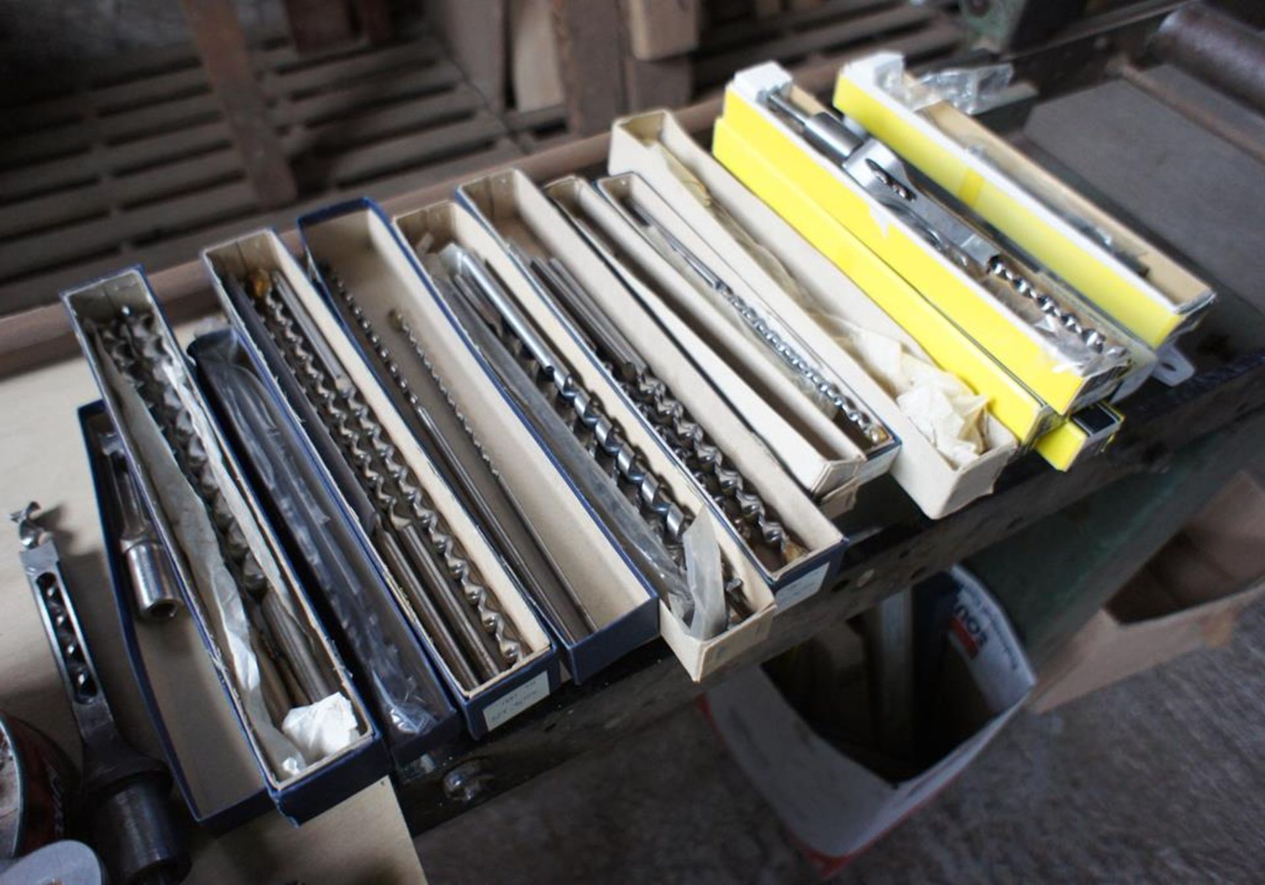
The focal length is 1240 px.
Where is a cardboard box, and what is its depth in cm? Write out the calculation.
Pixel: (206, 583)
Endpoints: (100, 280), (313, 814)
Size in the image = √((313 − 100)² + (814 − 280)²) = 575 px
Real size ≈ 29.7 cm
Depth = focal length × real size ÷ size in the image = 1240 × 29.7 ÷ 575 = 64.0 cm
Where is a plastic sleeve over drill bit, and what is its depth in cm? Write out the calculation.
Pixel: (316, 535)
Endpoints: (214, 346), (419, 732)
Size in the image = √((419 − 214)² + (732 − 346)²) = 437 px
Real size ≈ 23.3 cm
Depth = focal length × real size ÷ size in the image = 1240 × 23.3 ÷ 437 = 66.1 cm
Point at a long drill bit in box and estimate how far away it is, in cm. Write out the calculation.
Pixel: (394, 500)
Endpoints: (257, 272), (496, 674)
Size in the image = √((496 − 257)² + (674 − 272)²) = 468 px
Real size ≈ 25.0 cm
Depth = focal length × real size ÷ size in the image = 1240 × 25.0 ÷ 468 = 66.2 cm
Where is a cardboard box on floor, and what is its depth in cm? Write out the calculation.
Pixel: (839, 779)
Endpoints: (760, 791), (1024, 658)
Size in the image = √((1024 − 760)² + (791 − 658)²) = 296 px
Real size ≈ 25.0 cm
Depth = focal length × real size ÷ size in the image = 1240 × 25.0 ÷ 296 = 104.7 cm
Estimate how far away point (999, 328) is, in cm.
68.3
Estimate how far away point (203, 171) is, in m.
1.251
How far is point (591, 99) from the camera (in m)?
1.264
